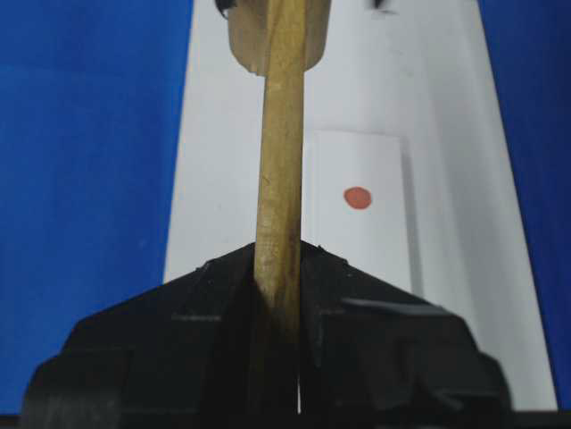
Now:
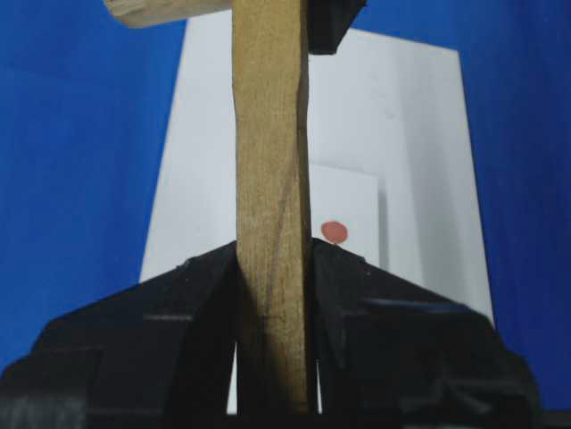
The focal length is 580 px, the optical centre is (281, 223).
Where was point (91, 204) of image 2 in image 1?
[111, 195]
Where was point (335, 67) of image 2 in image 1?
[348, 30]
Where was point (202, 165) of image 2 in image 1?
[218, 145]
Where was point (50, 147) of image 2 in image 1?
[67, 143]
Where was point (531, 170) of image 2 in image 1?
[565, 115]
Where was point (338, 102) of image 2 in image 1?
[353, 66]
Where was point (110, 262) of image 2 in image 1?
[134, 251]
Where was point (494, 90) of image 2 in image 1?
[520, 35]
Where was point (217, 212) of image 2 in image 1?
[236, 191]
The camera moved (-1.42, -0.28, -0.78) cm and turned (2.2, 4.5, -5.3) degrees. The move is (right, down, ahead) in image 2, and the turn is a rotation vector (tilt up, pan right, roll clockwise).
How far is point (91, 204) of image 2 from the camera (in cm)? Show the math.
Same point in image 1: (111, 195)
Lens distortion: small
Corrected for the turn = (111, 195) rotated by (-2.2, -4.5, 5.3) degrees = (63, 199)
Parallax in x = 63 - 91 = -28 px
Pixels from centre = 63 - 281 = -218 px
Depth = (focal length × move right - pixels from centre × move ahead) / parallax = (580 × (-1.42) - (-218) × (-0.78)) / (-28) = (-823.6 - 170.04) / (-28) = -993.64 / (-28) = 35.5 cm
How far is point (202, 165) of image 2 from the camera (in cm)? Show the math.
Same point in image 1: (218, 145)
Lens distortion: small
Corrected for the turn = (218, 145) rotated by (-2.2, -4.5, 5.3) degrees = (178, 159)
Parallax in x = 178 - 202 = -24 px
Pixels from centre = 178 - 281 = -103 px
Depth = (focal length × move right - pixels from centre × move ahead) / parallax = (580 × (-1.42) - (-103) × (-0.78)) / (-24) = (-823.6 - 80.34) / (-24) = -903.94 / (-24) = 37.7 cm
